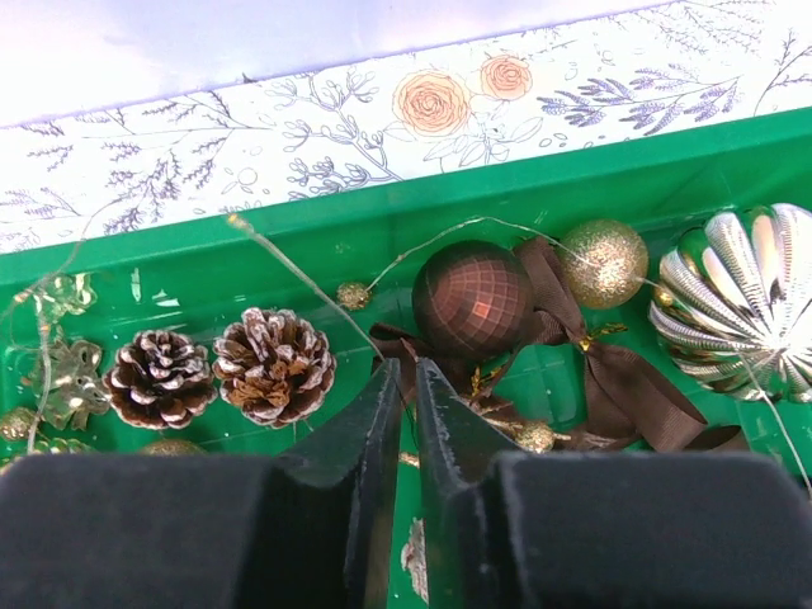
1. If a marble started at the green tray at <661, 184> and rolled straight toward the right edge of the photo, would it cross the photo's centre line?
no
2. To move the view from the dark brown ball over to the pine cone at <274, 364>, should the camera pan left or right?
left
3. In standard image coordinates, is the x value of the pine cone less than half the image width?
yes
